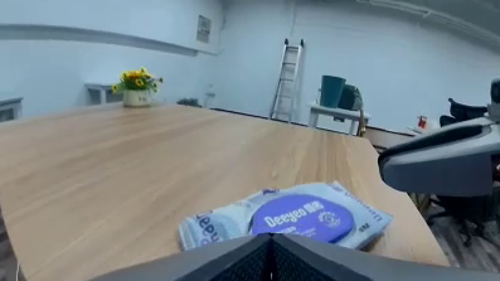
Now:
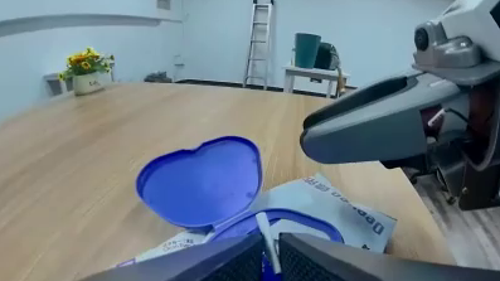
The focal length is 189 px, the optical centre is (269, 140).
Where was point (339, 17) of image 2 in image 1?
[364, 61]
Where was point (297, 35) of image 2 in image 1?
[324, 77]
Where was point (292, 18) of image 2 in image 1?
[319, 60]
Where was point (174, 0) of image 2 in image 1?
[212, 35]
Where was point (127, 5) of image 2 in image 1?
[170, 34]
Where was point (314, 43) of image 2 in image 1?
[339, 85]
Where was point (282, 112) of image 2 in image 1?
[307, 146]
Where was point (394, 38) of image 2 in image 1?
[415, 82]
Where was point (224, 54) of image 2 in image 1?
[253, 89]
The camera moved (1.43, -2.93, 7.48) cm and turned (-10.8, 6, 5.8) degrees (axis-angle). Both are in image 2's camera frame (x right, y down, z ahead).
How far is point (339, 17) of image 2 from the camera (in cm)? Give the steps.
Same point in image 1: (364, 61)
Lens distortion: too large to triangulate
Depth ≈ 310.9 cm
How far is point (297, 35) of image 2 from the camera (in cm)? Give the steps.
Same point in image 1: (324, 77)
Lens distortion: too large to triangulate
Depth ≈ 143.8 cm
